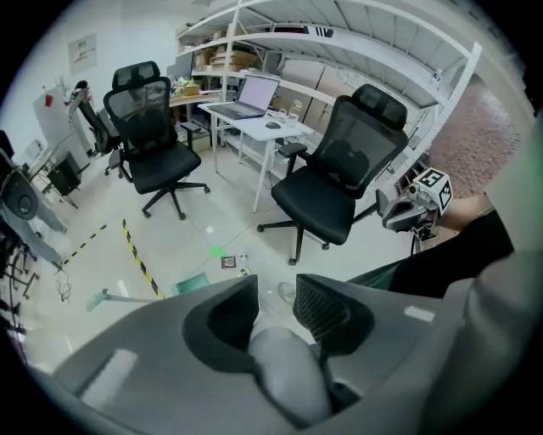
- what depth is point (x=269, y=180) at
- Looks like 152.7 cm.
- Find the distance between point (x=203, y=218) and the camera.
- 104.6 cm.
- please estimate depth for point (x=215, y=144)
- Depth: 114.5 cm.
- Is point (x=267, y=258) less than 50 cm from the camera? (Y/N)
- N.
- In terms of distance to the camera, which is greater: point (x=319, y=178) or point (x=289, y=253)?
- Point (x=289, y=253) is deeper.
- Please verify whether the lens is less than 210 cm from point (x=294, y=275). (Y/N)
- Y.
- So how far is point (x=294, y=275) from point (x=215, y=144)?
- My estimate is 144.4 cm.
